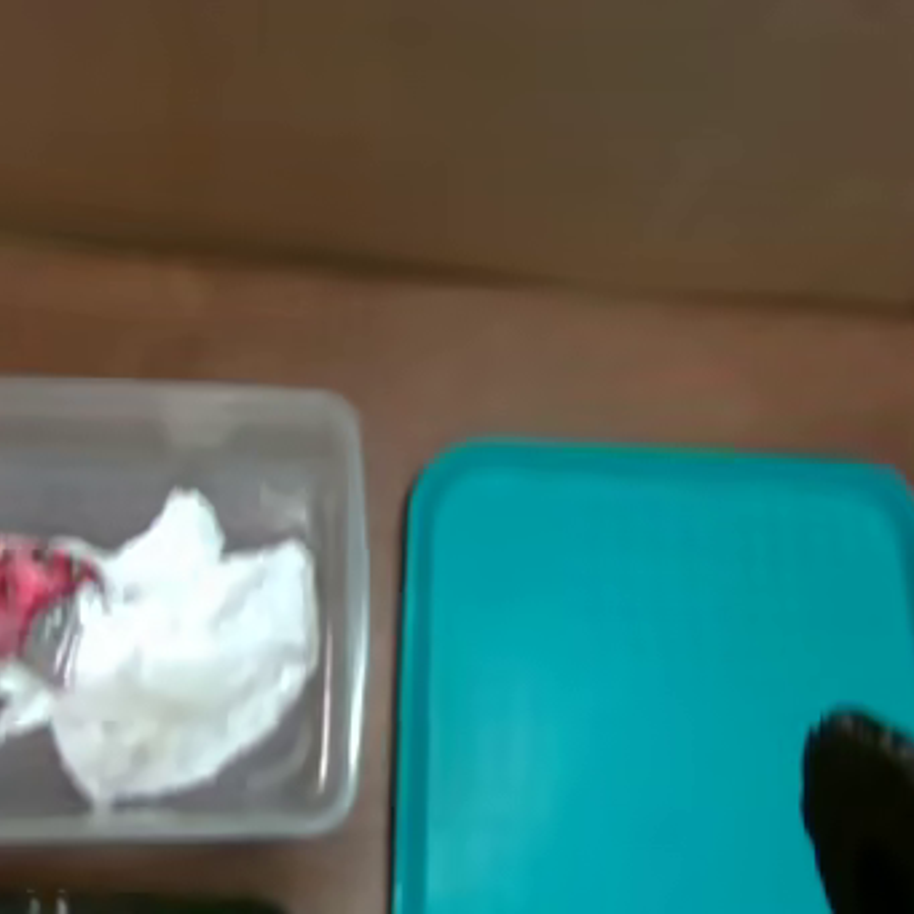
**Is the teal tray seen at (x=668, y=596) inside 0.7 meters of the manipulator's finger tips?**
Yes

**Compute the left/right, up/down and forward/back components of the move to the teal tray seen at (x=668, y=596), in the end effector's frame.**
0.151 meters right, 0.220 meters down, 0.323 meters forward

